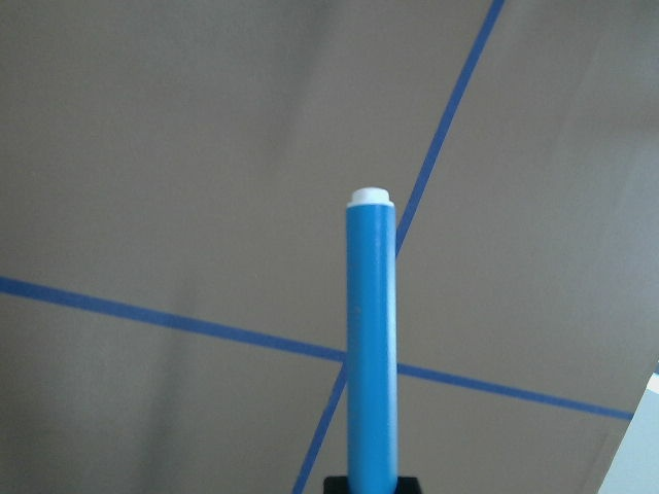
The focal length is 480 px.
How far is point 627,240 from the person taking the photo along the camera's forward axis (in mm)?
495

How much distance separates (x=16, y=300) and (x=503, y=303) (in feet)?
1.276

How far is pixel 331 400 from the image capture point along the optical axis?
1.308 ft

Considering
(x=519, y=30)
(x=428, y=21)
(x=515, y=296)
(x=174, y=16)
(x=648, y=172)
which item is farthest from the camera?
(x=648, y=172)

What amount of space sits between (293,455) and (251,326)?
126mm

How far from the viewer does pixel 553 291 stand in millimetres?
470

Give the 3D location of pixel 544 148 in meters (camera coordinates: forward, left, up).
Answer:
(0.424, -0.192, 0.086)

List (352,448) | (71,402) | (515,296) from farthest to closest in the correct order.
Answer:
(515,296) > (71,402) > (352,448)

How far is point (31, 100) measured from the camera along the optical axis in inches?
10.65

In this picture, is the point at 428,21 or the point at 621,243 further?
the point at 621,243

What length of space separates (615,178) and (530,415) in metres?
0.257

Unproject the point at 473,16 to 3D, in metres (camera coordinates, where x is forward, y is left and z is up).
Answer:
(0.367, -0.111, 0.177)

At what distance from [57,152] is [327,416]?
28.3cm

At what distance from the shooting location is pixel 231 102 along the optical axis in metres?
0.313

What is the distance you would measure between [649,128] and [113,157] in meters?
0.488

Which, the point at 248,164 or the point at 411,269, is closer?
the point at 248,164

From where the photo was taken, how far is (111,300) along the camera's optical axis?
0.312 m

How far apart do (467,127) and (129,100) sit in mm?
255

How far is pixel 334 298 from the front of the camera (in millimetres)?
376

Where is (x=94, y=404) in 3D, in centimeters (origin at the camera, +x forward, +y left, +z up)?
(32.3, 16.1, -10.9)

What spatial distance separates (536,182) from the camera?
0.430 m

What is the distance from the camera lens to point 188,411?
351 mm

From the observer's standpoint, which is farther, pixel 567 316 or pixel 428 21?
pixel 567 316
